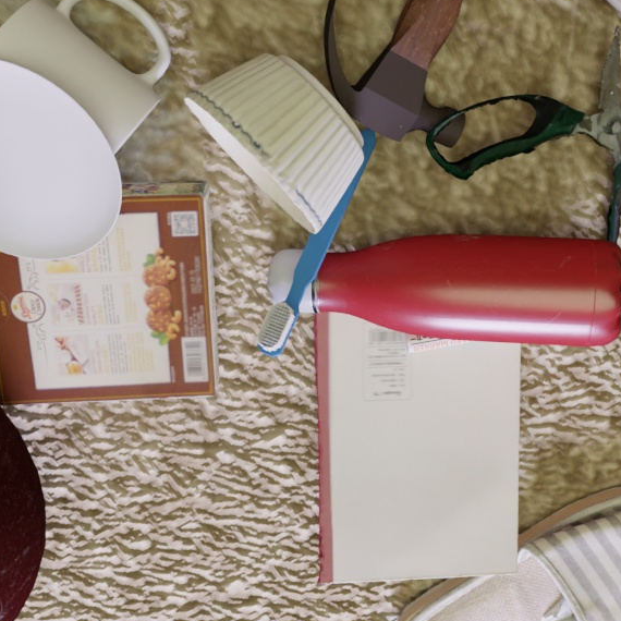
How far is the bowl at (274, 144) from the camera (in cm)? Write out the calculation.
Endpoints: (199, 84), (328, 219)
True size ≈ 11.6 cm
Apparent size = √((328 - 199)² + (219 - 84)²) = 187 px
Focal length ≈ 1000 px
Depth = focal length · true size / apparent size = 1000 · 11.6 / 187 = 62.0 cm
